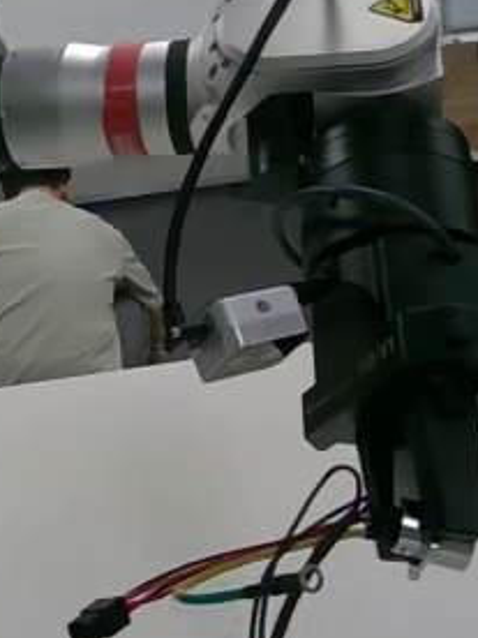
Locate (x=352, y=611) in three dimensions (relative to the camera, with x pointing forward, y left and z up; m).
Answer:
(0.704, -0.084, -0.221)

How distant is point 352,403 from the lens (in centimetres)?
39.9

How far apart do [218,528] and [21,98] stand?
0.46 m

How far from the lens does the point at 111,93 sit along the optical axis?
48.5 cm

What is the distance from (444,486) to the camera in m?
0.36

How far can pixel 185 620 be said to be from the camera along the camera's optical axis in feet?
2.31

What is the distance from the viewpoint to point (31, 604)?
0.73 metres

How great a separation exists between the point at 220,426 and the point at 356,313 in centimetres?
60.6

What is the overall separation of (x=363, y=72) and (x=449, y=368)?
0.16 metres

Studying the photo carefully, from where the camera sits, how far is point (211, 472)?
0.91 meters

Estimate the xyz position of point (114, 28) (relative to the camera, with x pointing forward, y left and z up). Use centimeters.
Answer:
(465.2, 65.0, 150.9)

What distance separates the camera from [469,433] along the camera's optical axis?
378mm

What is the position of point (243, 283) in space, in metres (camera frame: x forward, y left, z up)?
(3.887, -0.012, 0.154)

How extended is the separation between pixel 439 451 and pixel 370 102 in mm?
176

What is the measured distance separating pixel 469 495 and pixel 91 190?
4.83 m

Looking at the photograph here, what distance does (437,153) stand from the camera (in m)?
0.44

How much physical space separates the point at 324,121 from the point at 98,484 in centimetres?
55.0

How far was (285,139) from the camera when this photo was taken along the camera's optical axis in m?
0.46

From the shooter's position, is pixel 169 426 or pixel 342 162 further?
pixel 169 426

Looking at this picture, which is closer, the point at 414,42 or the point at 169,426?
the point at 414,42
